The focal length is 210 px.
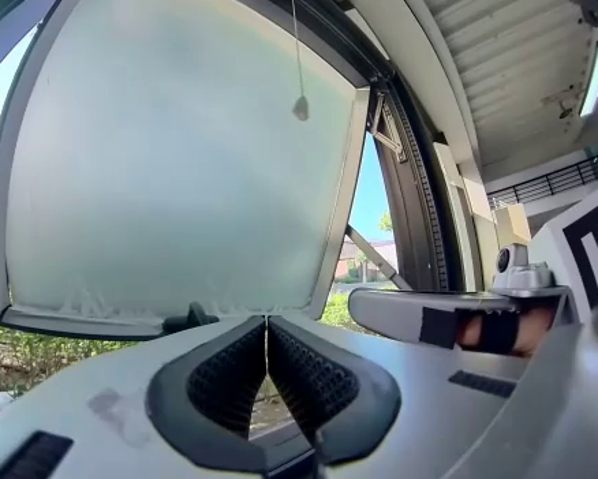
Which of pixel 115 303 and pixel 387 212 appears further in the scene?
pixel 387 212

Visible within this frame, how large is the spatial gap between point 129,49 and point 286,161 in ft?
1.361

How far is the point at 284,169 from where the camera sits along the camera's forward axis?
0.488m

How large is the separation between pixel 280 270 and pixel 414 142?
1.586 ft

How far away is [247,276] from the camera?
48.1cm

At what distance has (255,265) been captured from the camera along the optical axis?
491 mm

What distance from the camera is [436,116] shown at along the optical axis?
1657mm

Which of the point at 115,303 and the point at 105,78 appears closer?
the point at 105,78

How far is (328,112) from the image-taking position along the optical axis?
1.774 ft

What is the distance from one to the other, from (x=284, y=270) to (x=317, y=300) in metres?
0.165

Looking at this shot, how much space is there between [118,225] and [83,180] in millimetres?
99

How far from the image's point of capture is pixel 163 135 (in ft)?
0.953

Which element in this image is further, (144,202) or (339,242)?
(339,242)

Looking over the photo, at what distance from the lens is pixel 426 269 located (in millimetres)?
450

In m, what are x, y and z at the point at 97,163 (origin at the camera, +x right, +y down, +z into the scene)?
(-0.330, -0.121, 0.227)

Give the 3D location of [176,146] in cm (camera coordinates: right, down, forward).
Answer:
(-22.2, -17.1, 31.3)

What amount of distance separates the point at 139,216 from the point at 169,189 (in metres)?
0.075

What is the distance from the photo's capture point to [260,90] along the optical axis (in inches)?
15.47

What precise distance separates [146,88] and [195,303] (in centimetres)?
44.1

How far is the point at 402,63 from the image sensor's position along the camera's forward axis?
111.5cm

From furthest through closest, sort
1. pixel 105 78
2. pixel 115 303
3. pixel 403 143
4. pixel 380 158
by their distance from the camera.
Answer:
pixel 380 158 → pixel 403 143 → pixel 115 303 → pixel 105 78

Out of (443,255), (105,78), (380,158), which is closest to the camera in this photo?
(105,78)

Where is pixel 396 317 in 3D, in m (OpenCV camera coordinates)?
(0.061, 0.049, 0.125)
